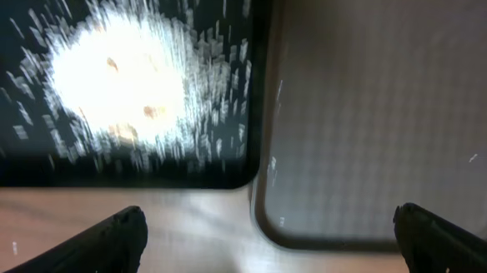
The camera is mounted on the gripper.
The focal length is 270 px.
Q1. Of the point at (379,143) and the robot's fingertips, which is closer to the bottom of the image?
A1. the robot's fingertips

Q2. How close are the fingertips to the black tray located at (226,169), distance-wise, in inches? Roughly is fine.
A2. 7 inches

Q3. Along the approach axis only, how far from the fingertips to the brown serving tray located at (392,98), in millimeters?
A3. 187 millimeters

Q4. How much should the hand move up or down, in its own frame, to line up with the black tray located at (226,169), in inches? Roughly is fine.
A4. 3 inches down

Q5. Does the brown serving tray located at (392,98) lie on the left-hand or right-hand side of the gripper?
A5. right

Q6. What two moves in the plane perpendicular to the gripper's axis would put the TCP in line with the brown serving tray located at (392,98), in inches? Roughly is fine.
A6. 5 inches to the right, 1 inch down

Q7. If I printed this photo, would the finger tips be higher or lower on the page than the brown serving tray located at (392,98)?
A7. lower

